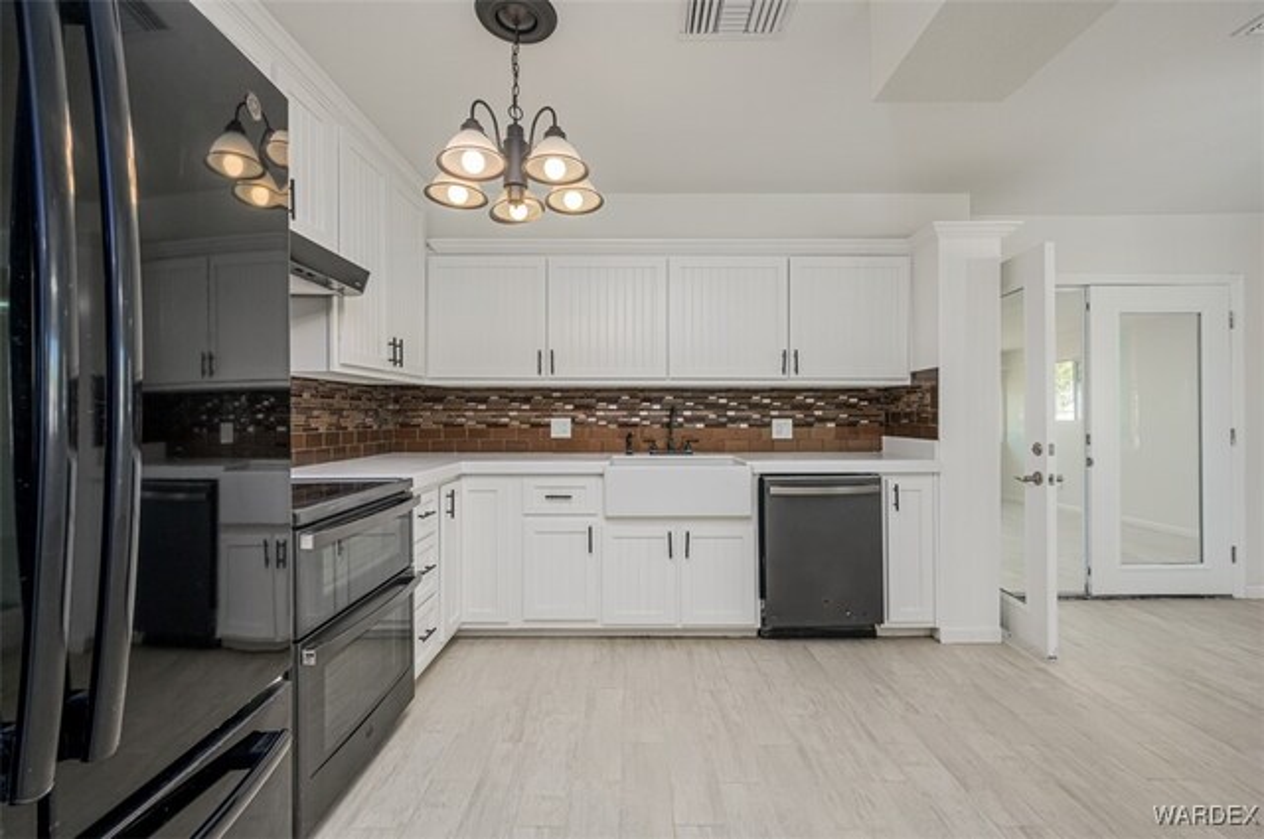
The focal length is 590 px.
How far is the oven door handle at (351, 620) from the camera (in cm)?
178.9
